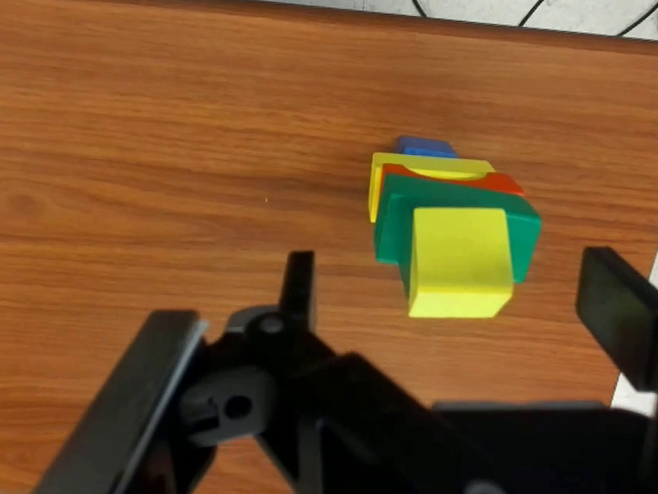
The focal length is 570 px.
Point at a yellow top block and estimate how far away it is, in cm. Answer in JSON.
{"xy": [462, 256], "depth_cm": 16.6}
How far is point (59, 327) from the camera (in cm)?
36.1
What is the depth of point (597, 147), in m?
0.318
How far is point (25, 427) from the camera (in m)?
0.387
